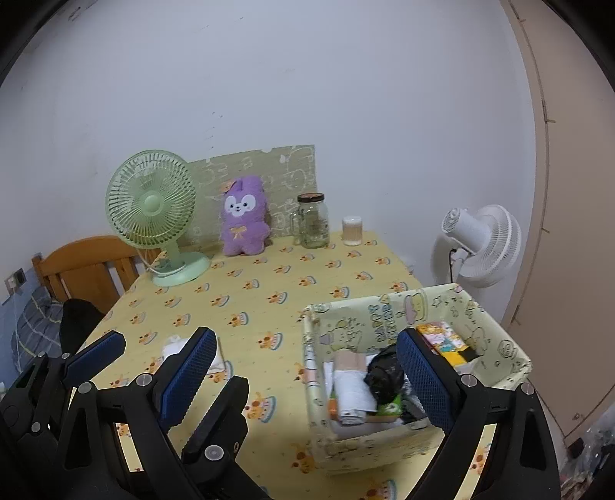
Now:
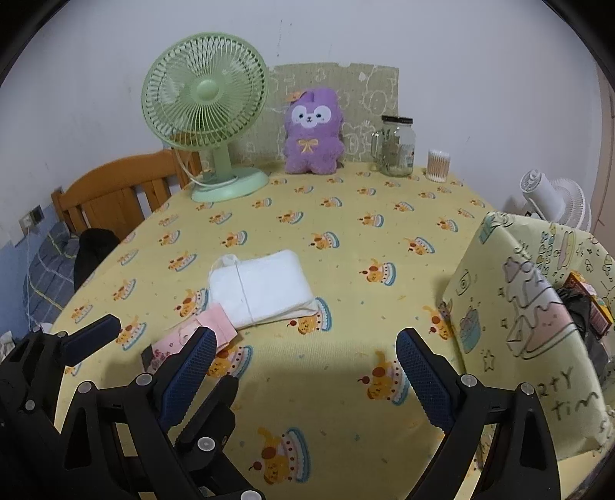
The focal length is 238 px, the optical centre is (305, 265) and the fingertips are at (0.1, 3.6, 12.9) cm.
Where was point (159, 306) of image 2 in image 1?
[135, 368]
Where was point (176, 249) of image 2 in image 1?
[143, 328]
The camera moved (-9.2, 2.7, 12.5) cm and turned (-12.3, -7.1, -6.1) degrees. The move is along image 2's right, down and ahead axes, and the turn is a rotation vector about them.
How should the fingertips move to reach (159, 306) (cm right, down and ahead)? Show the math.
Same point in image 1: (135, 368)
Lens distortion: too large to triangulate
Depth by eye ≈ 21.0 cm
Right of the camera ≈ -15.1 cm
Down from the camera ≈ 4.3 cm
Offset = (right, down, depth) − fingertips = (-15.1, 4.3, 21.0) − (0.1, 3.6, 12.9) = (-15.2, 0.7, 8.1) cm
Would the fingertips close on that exact spot? no
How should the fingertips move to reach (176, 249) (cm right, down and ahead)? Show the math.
Same point in image 1: (143, 328)
Lens distortion: too large to triangulate
Depth by eye ≈ 29.6 cm
Right of the camera ≈ -18.1 cm
Down from the camera ≈ -2.1 cm
Offset = (right, down, depth) − fingertips = (-18.1, -2.1, 29.6) − (0.1, 3.6, 12.9) = (-18.2, -5.7, 16.7) cm
Would the fingertips close on that exact spot? no
